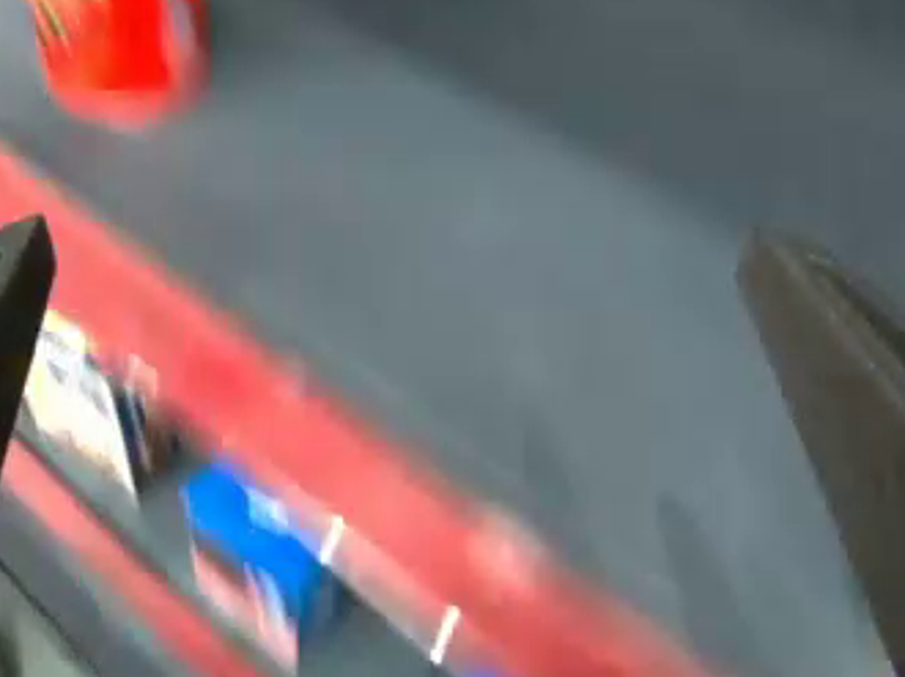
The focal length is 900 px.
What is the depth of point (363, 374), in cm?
27.6
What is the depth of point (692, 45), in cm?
38.8
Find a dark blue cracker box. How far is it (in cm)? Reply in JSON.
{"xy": [267, 579], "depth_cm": 52.0}
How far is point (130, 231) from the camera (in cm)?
30.8
